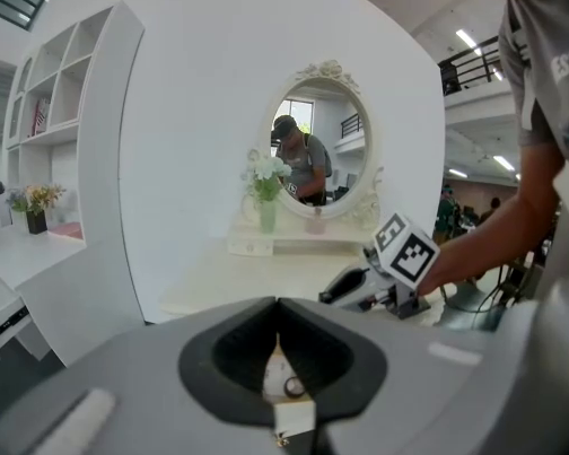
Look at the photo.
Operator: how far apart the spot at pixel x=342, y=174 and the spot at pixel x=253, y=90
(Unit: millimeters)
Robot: Around 556 millimeters, point to point.
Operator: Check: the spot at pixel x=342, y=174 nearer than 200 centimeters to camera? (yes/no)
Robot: Yes.
